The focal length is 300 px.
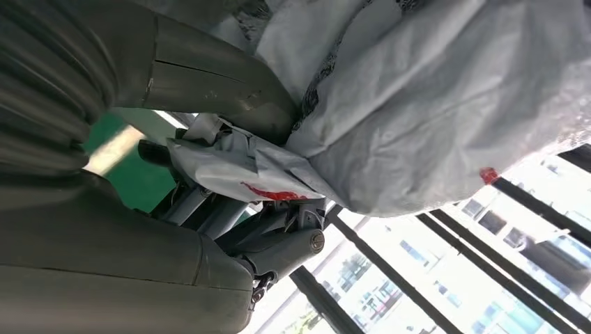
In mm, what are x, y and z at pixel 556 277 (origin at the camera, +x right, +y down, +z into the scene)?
(981, 399, 1113)

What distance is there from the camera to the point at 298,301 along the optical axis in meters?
1.658

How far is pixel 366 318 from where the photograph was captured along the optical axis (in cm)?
147.7

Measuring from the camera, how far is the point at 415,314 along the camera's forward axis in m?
1.370

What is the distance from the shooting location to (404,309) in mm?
1400

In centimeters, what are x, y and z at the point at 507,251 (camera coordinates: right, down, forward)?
(86.3, 32.8, 120.7)

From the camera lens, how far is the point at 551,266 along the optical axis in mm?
1127

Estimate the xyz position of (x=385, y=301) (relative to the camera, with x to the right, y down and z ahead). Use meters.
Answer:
(0.444, 0.637, 1.454)

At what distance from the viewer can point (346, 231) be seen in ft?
5.451

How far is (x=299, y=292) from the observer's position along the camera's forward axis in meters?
1.677

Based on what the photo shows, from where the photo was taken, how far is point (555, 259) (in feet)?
3.699

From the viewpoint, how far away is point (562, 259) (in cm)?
111.7
